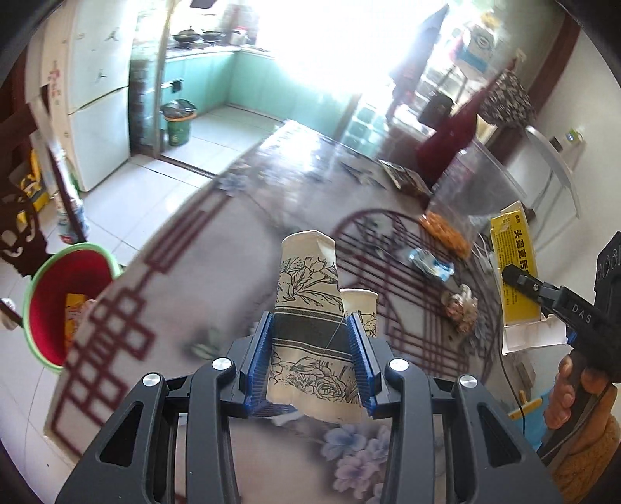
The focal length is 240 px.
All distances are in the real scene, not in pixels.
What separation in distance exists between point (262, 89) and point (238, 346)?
2.852m

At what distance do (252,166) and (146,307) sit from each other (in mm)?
335

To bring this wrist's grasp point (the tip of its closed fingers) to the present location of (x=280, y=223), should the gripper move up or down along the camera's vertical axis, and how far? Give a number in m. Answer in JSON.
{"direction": "up", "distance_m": 0.095}

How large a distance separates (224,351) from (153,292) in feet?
0.374

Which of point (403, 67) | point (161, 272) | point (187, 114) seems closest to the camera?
point (161, 272)

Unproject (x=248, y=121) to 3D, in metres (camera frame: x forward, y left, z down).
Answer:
(2.171, 0.661, -1.495)

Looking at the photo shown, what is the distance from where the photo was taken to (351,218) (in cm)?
45.1

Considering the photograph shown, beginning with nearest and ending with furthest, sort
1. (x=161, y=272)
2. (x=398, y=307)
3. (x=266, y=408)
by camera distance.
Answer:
(x=266, y=408) → (x=161, y=272) → (x=398, y=307)

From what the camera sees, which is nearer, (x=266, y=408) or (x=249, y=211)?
(x=266, y=408)

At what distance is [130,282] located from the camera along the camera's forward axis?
0.771 ft

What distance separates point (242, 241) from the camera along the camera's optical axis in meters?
0.333

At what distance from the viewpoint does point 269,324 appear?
0.098 m

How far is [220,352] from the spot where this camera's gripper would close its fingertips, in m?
0.159

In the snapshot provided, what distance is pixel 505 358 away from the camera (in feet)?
1.261

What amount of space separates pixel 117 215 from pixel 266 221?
1.284 m

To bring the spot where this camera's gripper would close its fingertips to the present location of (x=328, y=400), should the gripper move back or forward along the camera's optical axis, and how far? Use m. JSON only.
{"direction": "back", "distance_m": 0.045}

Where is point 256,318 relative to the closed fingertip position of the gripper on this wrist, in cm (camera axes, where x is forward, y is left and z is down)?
(14.4, 6.5, 3.4)

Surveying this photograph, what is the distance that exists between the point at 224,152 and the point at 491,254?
1.893 metres

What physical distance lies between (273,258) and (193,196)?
0.175 m

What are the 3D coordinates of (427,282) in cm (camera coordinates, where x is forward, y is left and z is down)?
(42.1, -22.4, 4.2)

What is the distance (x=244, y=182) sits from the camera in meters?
0.408

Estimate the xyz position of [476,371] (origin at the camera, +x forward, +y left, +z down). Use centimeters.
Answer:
(33.4, -31.1, 20.9)

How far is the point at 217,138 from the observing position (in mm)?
1799

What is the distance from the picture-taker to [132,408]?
4.7 centimetres

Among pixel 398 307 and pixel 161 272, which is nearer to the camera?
pixel 161 272

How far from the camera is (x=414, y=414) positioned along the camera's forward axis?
5.2 centimetres
